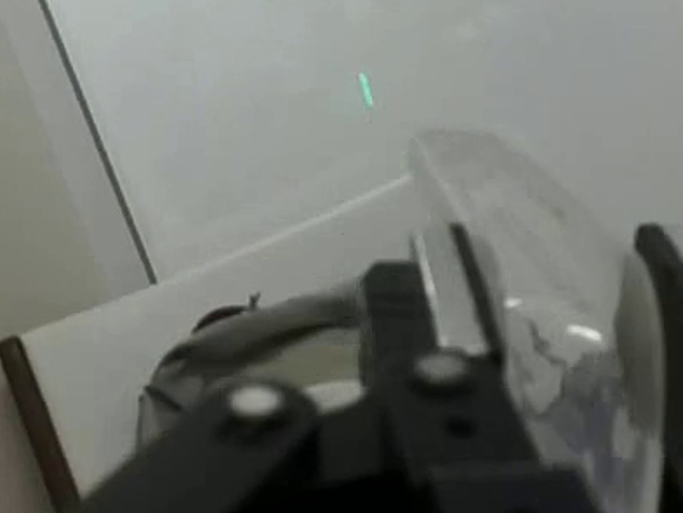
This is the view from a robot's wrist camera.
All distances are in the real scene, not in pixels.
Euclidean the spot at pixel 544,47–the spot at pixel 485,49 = 11 centimeters
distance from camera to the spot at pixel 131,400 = 115 centimeters
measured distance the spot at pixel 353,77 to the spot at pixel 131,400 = 96 centimeters
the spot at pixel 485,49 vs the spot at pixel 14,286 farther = the spot at pixel 485,49
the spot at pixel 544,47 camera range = 210 centimeters
